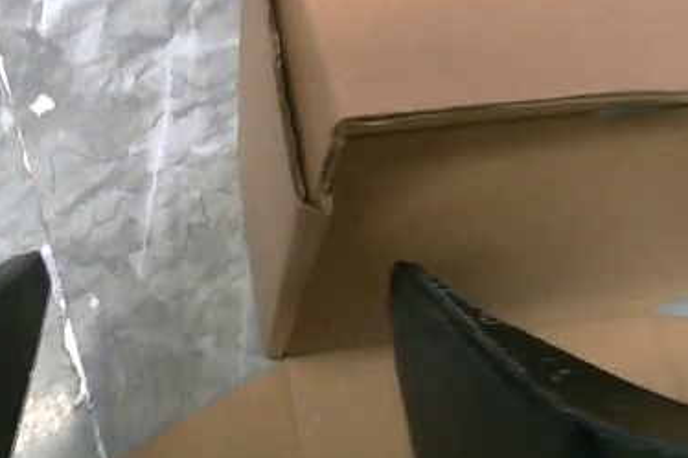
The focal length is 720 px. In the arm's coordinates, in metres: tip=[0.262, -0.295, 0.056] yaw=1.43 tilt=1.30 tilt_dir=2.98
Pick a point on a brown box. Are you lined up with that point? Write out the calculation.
Brown box: at (501, 39)
Spot straight below the gripper: (210, 324)
Gap right in the image: about 0.034 m
Gap up in the image: about 0.010 m
Image right, in the arm's axes = (cos(yaw), sin(yaw)) = (cos(1.43), sin(1.43)) = (0.140, 0.990)
Image up, in the arm's axes = (-sin(yaw), cos(yaw)) = (-0.990, 0.140)
Move = gap right * image right + gap up * image up = 0.034 * (0.140, 0.990) + 0.010 * (-0.990, 0.140) = (-0.005, 0.035) m
New position = tip + move = (0.262, -0.295) + (-0.005, 0.035) = (0.257, -0.260) m
Length of the move = sqrt((-0.005)^2 + 0.035^2) = 0.035 m
Lined up (within 0.02 m)? 0.035 >= 0.02, so no
